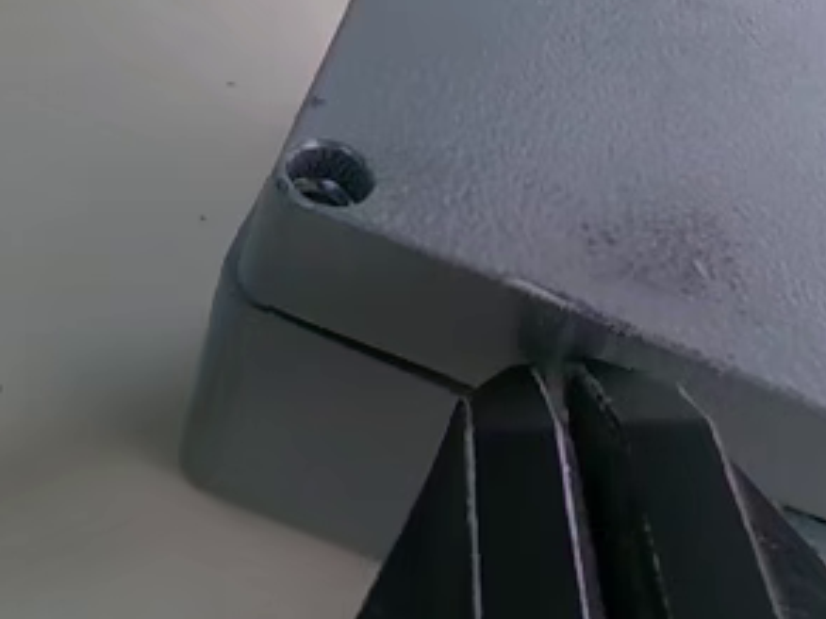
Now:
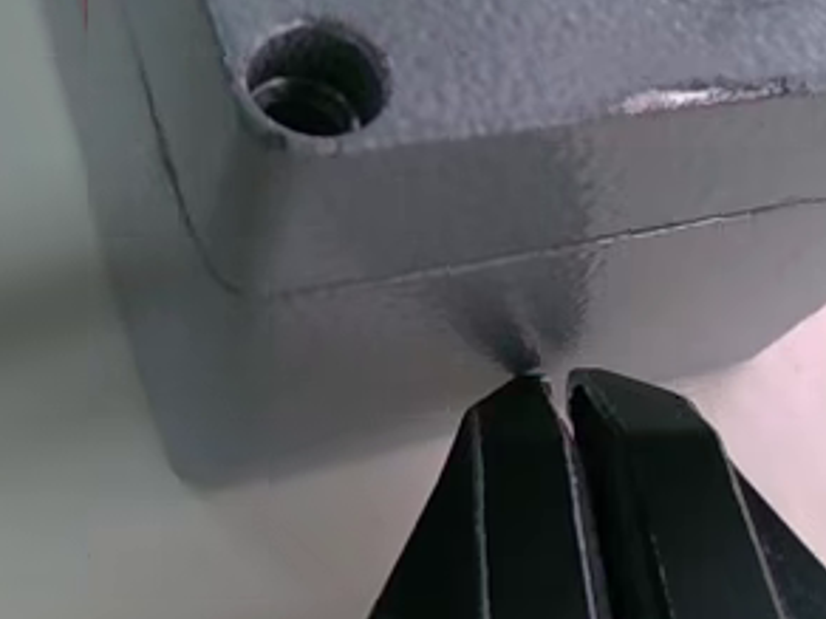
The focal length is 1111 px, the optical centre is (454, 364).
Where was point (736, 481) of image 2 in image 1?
on the gripper
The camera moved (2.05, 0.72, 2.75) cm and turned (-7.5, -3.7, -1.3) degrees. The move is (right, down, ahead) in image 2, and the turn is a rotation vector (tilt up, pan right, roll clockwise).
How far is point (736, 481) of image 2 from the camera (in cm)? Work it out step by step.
In image 1: it moves with the camera, so can't triangulate
Depth by eye ≈ 7.8 cm
